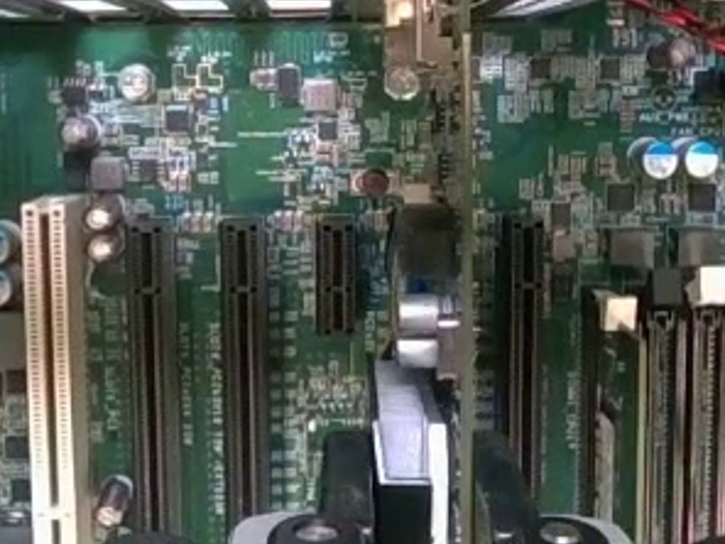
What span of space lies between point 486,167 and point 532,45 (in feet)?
0.10

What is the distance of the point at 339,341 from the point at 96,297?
55 millimetres

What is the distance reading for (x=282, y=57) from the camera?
0.682 feet

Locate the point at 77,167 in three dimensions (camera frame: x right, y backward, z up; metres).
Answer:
(-0.063, -0.210, 0.023)

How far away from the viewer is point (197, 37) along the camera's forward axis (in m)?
0.21

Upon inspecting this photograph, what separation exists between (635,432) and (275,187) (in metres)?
0.10

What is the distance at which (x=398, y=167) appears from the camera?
0.699ft

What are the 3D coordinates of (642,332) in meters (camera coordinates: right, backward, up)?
(0.061, -0.213, -0.013)

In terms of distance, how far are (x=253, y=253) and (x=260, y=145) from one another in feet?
0.08

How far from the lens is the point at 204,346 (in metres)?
0.22

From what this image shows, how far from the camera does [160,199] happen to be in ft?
0.70

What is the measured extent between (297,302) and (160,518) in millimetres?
58

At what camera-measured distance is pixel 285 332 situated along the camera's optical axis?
0.22 meters

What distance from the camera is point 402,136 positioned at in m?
0.21

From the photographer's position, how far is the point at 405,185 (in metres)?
0.21

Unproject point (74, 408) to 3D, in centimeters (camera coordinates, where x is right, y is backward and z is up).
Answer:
(-6.2, -21.1, -2.9)

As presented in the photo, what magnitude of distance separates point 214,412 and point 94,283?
40 mm

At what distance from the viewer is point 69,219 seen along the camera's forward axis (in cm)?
20.1
